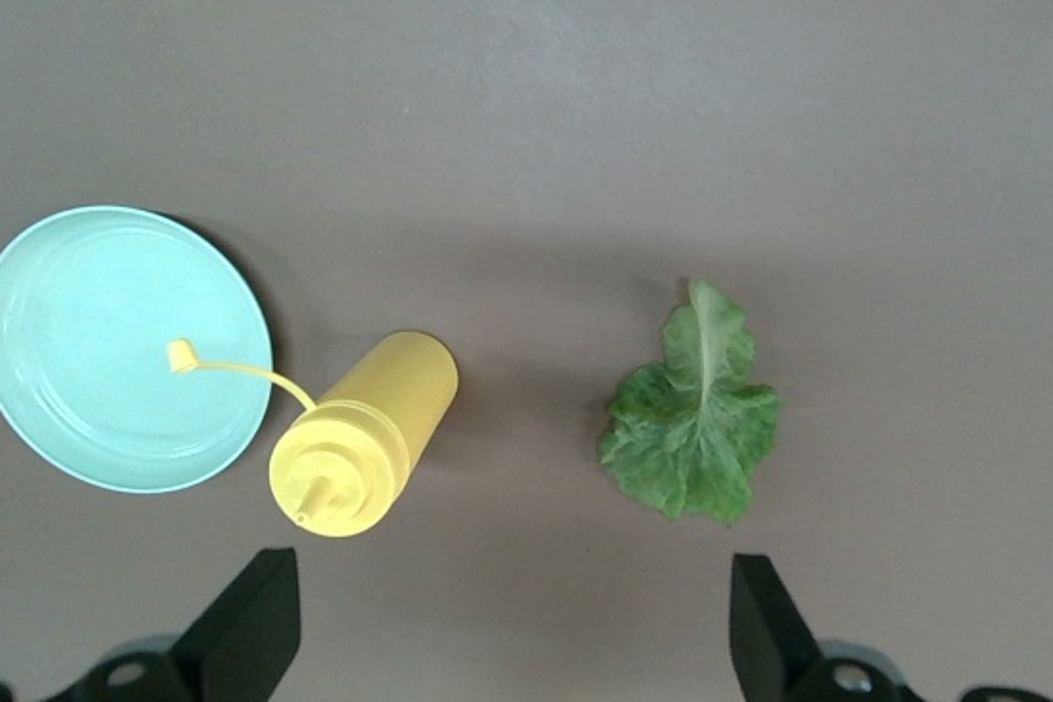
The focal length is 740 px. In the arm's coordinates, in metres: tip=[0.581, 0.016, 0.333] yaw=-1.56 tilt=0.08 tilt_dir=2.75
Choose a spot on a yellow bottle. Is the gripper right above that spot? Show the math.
Yellow bottle: at (344, 461)
Spot straight below the gripper: (564, 300)
Offset right in the picture ≈ -0.096 m
Offset up in the picture ≈ -0.043 m
Picture right, in the arm's axes = (cos(yaw), sin(yaw)) = (cos(-1.56), sin(-1.56)) = (0.011, -1.000)
Picture up, in the arm's axes = (-sin(yaw), cos(yaw)) = (1.000, 0.011)
Move = offset right · picture right + offset up · picture up = -0.096 · (0.011, -1.000) + (-0.043) · (1.000, 0.011) = (-0.044, 0.096) m
Target = tip + move = (0.581, 0.016) + (-0.044, 0.096) = (0.537, 0.112) m
Distance to move = √((-0.044)² + 0.096²) = 0.106 m
Lined up (within 0.02 m)? 0.106 ≥ 0.02, so no
